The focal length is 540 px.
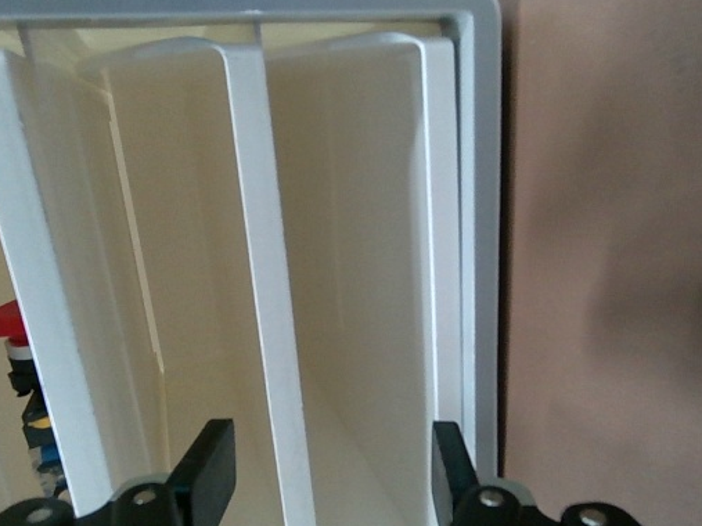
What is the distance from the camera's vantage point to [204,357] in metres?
0.528

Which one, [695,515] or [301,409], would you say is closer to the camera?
[695,515]

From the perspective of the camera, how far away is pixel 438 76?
0.184 meters

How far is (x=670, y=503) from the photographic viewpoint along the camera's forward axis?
146 millimetres

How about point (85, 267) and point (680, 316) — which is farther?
point (85, 267)

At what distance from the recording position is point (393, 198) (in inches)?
8.79

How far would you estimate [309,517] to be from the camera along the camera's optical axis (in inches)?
7.98

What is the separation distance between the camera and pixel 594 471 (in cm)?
17.4

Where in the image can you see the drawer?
(346, 270)

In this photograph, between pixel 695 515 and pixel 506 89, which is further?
pixel 506 89

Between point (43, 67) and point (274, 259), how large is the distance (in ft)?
0.292

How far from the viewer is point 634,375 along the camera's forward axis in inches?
5.98

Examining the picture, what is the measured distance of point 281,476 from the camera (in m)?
0.196

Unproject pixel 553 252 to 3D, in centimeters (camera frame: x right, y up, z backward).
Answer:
(6.8, 0.4, -17.9)

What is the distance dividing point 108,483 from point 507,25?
200 mm

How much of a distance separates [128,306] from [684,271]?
0.812 ft

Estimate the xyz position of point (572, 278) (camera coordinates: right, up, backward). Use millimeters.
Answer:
(72, -5, -171)

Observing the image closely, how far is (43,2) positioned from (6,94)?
0.98 inches
